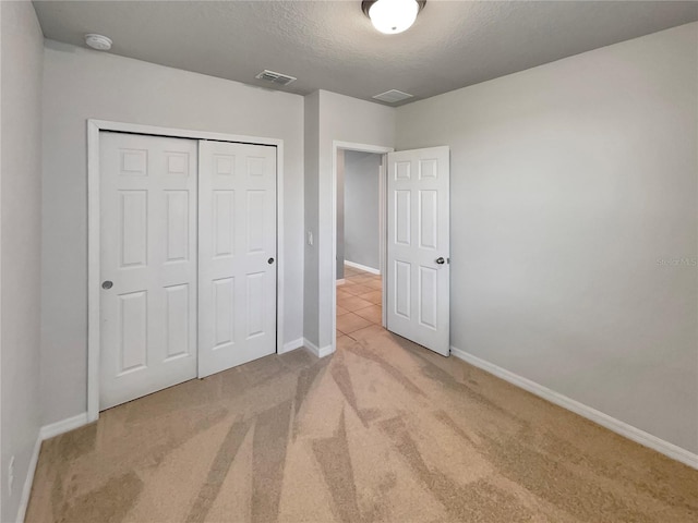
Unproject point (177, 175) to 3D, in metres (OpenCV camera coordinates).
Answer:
(-1.29, -0.64, 2.63)

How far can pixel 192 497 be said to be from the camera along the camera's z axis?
174cm

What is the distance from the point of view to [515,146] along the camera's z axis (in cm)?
270

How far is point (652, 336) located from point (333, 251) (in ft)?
7.69

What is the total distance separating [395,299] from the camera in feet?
12.4

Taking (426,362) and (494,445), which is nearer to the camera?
(494,445)

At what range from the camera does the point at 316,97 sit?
120 inches

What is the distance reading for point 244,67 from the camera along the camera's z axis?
2.50 m

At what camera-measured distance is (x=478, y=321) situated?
3.11 m

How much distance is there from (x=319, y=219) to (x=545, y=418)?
229 centimetres

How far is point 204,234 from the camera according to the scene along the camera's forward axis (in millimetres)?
2781

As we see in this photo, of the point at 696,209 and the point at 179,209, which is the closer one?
the point at 696,209

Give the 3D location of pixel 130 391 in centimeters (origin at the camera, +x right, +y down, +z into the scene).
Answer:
(-158, 94, 254)

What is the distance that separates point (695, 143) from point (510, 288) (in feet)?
4.56

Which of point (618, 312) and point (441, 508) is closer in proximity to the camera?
point (441, 508)

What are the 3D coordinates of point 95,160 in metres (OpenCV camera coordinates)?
(-1.61, -0.64, 2.23)

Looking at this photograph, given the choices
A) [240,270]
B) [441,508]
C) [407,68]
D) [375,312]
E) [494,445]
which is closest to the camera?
[441,508]

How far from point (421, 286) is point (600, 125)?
6.16 ft

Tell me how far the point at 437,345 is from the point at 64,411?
2895mm

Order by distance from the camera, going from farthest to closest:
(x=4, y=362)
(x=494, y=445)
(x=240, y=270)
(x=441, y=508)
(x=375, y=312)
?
(x=375, y=312) > (x=240, y=270) > (x=494, y=445) > (x=441, y=508) > (x=4, y=362)

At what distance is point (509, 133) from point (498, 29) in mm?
897

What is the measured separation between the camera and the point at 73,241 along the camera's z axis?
2.22 metres

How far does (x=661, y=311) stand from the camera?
208cm
